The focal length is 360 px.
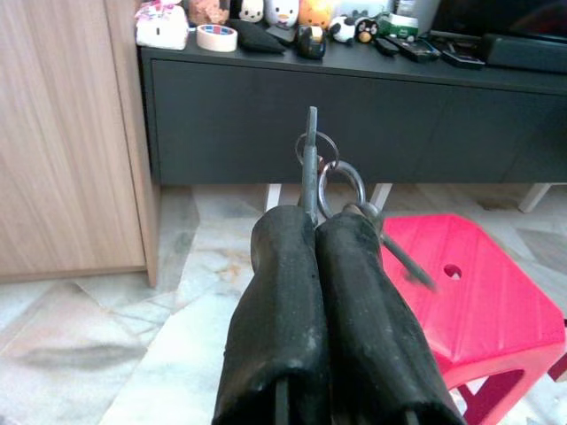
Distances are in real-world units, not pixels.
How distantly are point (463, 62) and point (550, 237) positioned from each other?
0.811 metres

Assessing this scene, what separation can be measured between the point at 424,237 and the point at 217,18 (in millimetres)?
713

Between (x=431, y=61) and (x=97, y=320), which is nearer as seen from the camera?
(x=97, y=320)

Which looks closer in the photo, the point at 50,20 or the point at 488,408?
the point at 50,20

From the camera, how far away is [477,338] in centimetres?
44.1

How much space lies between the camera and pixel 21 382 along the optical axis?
2.386ft

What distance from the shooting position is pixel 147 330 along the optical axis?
84.9cm

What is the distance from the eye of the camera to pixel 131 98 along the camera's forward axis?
64.2 cm

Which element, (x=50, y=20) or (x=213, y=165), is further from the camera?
(x=213, y=165)

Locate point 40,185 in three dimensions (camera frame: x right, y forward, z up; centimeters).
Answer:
(-45.6, 67.2, 4.7)

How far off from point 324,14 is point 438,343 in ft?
3.032

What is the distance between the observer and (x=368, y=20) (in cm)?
105.3

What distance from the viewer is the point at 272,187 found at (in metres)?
1.124

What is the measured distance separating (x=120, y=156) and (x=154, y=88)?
0.183m

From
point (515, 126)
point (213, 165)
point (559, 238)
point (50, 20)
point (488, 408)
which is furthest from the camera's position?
point (559, 238)

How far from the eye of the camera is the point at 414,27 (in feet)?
3.721

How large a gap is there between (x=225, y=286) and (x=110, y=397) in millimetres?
360

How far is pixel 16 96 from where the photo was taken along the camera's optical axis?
1.842ft

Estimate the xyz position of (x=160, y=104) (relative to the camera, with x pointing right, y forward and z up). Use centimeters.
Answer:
(-26.9, 78.5, 23.2)

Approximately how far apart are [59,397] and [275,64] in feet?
2.709

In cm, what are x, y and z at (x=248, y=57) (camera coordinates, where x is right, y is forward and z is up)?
(-7.6, 78.4, 33.5)

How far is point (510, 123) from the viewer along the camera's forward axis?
3.402 ft

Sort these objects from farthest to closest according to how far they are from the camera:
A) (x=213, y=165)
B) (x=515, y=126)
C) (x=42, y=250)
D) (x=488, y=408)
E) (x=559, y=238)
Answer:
(x=559, y=238) → (x=515, y=126) → (x=213, y=165) → (x=42, y=250) → (x=488, y=408)
